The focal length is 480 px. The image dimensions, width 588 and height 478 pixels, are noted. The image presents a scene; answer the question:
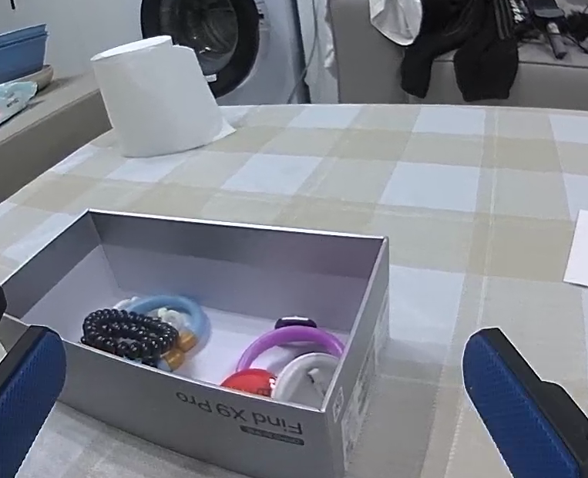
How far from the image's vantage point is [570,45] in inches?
38.71

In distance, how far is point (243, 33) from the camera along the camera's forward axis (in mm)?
1313

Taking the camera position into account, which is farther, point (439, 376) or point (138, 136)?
point (138, 136)

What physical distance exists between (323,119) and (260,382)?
0.382 meters

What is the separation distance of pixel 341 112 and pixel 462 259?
299 millimetres

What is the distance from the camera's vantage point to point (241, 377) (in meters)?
0.205

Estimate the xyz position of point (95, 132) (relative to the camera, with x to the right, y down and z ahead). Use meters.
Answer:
(-0.287, -0.150, 0.631)

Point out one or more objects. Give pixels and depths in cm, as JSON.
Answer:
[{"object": "box", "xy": [254, 422], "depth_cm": 15.3}, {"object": "tablecloth", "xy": [485, 199], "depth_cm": 34.1}]

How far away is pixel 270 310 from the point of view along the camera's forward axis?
0.258 metres

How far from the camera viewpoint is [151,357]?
0.222m

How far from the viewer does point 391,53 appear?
3.501 ft

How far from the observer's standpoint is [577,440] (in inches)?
2.62

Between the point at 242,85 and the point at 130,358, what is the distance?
52.70 inches

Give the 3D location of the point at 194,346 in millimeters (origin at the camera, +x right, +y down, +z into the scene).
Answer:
(-54, 59, 252)

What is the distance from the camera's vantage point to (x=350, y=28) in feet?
3.520

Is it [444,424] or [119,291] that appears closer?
[444,424]

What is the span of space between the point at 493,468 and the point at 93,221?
254mm

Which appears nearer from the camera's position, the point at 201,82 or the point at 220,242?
the point at 220,242
